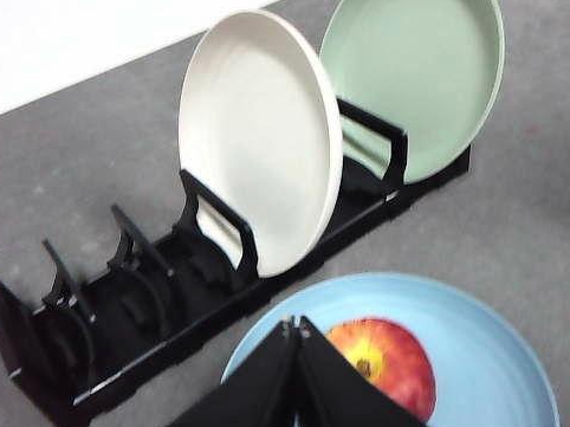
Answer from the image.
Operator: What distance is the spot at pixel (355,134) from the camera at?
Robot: 520 millimeters
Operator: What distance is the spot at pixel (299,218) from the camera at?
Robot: 390 millimeters
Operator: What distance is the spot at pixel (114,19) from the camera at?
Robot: 771 millimeters
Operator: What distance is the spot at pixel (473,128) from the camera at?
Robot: 414 millimeters
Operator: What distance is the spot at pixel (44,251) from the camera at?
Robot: 517 millimeters
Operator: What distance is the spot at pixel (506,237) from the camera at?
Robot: 435 millimeters
